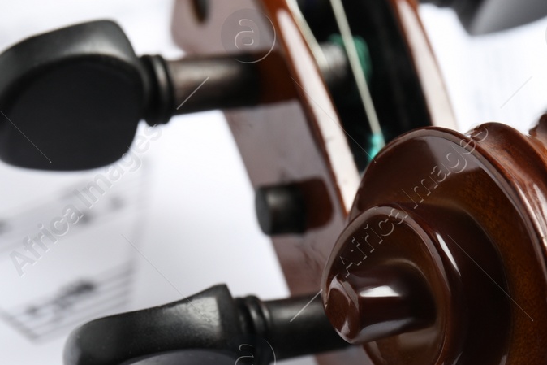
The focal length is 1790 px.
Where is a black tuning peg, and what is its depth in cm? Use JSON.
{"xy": [196, 343], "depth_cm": 23.3}
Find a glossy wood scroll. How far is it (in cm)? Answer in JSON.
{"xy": [485, 322], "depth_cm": 22.2}
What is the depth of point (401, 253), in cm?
22.7
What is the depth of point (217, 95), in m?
0.265
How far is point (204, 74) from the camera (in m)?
0.264
